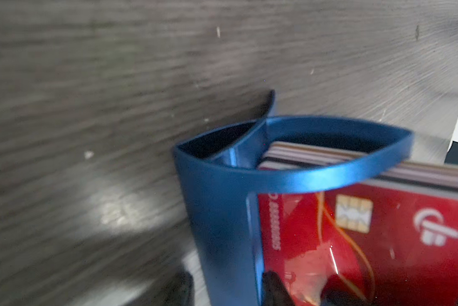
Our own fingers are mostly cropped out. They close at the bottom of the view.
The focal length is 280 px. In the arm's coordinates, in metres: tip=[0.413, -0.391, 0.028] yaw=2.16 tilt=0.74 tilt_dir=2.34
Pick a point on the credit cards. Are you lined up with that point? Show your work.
Credit cards: pixel (389, 238)
Going straight down, the gripper lands at: (217, 294)
Offset right in the picture ≈ 0.027 m
Offset up in the picture ≈ 0.029 m
Picture right, in the arm's axes = (cos(yaw), sin(yaw)) = (cos(2.16), sin(2.16)) = (-0.556, 0.831)
Picture up, in the arm's axes = (-sin(yaw), cos(yaw)) = (-0.831, -0.556)
Move = offset right * picture right + offset up * picture up = 0.027 * (-0.556, 0.831) + 0.029 * (-0.831, -0.556) = (-0.039, 0.006) m
Goal = tip + move = (0.413, -0.391) + (-0.039, 0.006) = (0.374, -0.385) m
Length of the move = sqrt((-0.039)^2 + 0.006^2) = 0.039 m
Lined up (within 0.02 m)? 0.039 >= 0.02, so no
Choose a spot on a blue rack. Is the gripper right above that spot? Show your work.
Blue rack: pixel (217, 228)
Going straight down, the gripper lands at: (217, 294)
Offset right in the picture ≈ -0.003 m
Offset up in the picture ≈ 0.028 m
Picture right, in the arm's axes = (cos(yaw), sin(yaw)) = (cos(2.16), sin(2.16)) = (-0.556, 0.831)
Picture up, in the arm's axes = (-sin(yaw), cos(yaw)) = (-0.831, -0.556)
Move = offset right * picture right + offset up * picture up = -0.003 * (-0.556, 0.831) + 0.028 * (-0.831, -0.556) = (-0.022, -0.018) m
Goal = tip + move = (0.413, -0.391) + (-0.022, -0.018) = (0.391, -0.409) m
Length of the move = sqrt((-0.022)^2 + (-0.018)^2) = 0.028 m
Lined up (within 0.02 m)? 0.028 >= 0.02, so no
